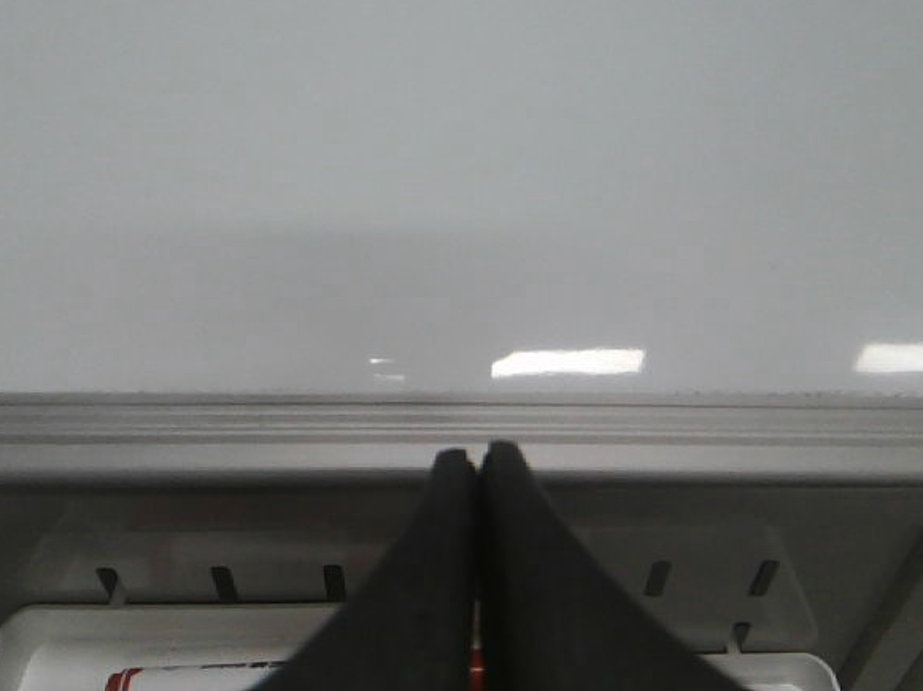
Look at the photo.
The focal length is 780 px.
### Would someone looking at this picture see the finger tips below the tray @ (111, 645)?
no

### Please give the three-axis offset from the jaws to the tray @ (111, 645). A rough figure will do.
left: 137 mm, down: 156 mm, forward: 132 mm

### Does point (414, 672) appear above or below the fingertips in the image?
below

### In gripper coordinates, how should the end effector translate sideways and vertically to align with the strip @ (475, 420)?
left: 1 mm, down: 22 mm

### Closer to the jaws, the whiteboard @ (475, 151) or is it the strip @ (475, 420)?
the strip

